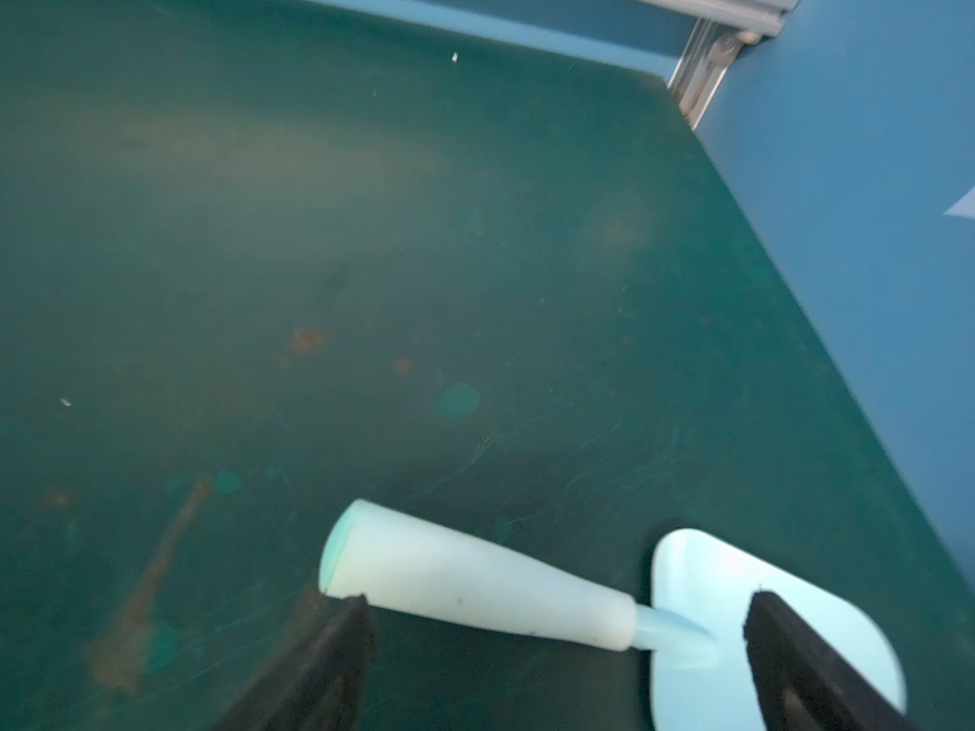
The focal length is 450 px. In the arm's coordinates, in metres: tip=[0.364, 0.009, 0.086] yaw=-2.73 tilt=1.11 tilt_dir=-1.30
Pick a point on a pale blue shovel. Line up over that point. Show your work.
Pale blue shovel: at (483, 581)
Spot straight below the gripper: (490, 650)
Offset right in the picture ≈ -0.008 m
Offset up in the picture ≈ 0.015 m
Picture right, in the arm's axes = (cos(yaw), sin(yaw)) = (cos(-2.73), sin(-2.73)) = (-0.916, -0.400)
Picture up, in the arm's axes = (-sin(yaw), cos(yaw)) = (0.400, -0.916)
Move = offset right × picture right + offset up × picture up = -0.008 × (-0.916, -0.400) + 0.015 × (0.400, -0.916) = (0.013, -0.011) m
New position = tip + move = (0.364, 0.009) + (0.013, -0.011) = (0.377, -0.002) m
Length of the move = √(0.013² + (-0.011)²) = 0.017 m
Lined up already (within 0.02 m)? 0.017 < 0.02, so yes
